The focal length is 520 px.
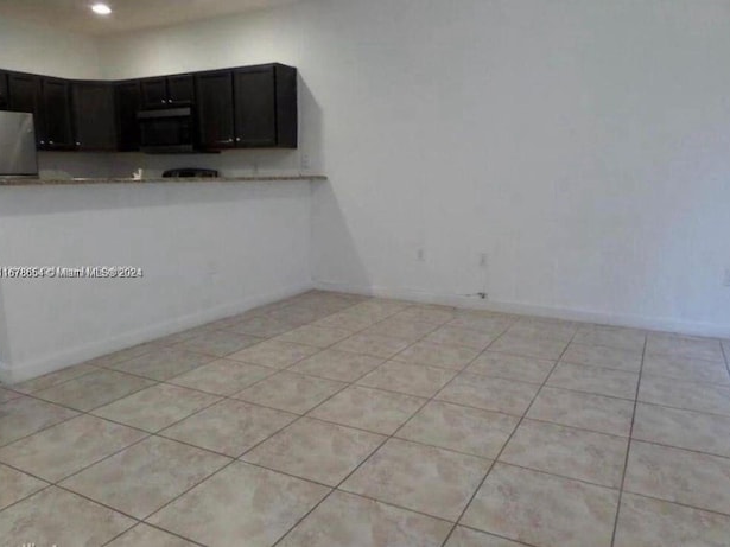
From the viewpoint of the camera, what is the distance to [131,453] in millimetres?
2023

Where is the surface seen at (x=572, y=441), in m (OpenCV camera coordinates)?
(0.86, 0.70, 2.12)

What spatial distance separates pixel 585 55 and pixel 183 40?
4008mm

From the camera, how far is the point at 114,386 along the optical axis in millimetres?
2693

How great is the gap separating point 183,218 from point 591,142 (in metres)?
2.97

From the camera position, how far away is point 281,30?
483 cm

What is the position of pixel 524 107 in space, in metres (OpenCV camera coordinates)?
(1.21, -1.26, 3.91)

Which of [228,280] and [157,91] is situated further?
[157,91]

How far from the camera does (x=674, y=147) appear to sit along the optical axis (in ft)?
11.5

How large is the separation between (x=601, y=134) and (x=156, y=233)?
3179mm

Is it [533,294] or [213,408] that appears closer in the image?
[213,408]

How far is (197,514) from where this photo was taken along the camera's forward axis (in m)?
1.66

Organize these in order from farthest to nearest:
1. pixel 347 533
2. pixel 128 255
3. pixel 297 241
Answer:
pixel 297 241 > pixel 128 255 > pixel 347 533

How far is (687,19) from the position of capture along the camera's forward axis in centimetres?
335

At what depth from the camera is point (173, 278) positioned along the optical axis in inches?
142

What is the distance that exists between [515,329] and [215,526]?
2.69 metres

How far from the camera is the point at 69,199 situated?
9.43 ft

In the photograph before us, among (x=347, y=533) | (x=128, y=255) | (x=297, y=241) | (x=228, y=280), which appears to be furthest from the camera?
(x=297, y=241)

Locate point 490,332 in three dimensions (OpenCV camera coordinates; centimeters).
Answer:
(90, 42, 366)

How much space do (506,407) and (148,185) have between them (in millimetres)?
2557

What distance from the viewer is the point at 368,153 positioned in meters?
4.59

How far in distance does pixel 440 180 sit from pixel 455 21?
1.24 m

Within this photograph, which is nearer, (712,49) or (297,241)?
(712,49)
